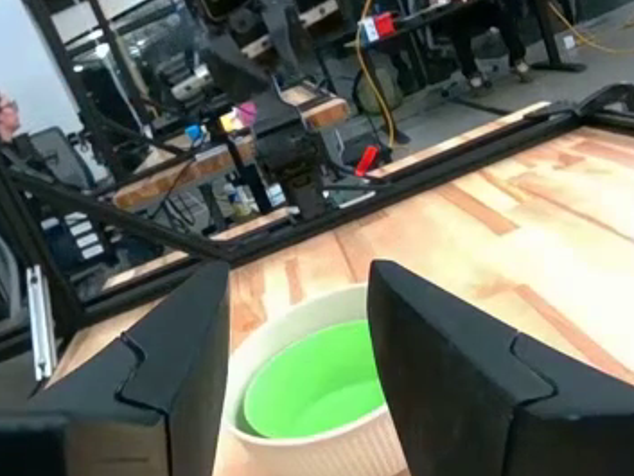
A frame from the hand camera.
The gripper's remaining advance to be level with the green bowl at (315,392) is 237 millimeters.
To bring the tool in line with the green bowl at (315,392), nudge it right.
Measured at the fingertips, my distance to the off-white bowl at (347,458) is 209 millimeters.
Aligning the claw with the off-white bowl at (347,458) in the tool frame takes 34 millimeters to the right and 164 millimeters down.
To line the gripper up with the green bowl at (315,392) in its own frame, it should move 30 millimeters to the right and 214 millimeters down.
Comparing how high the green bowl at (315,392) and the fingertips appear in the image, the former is lower.
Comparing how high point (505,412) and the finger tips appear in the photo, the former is lower.
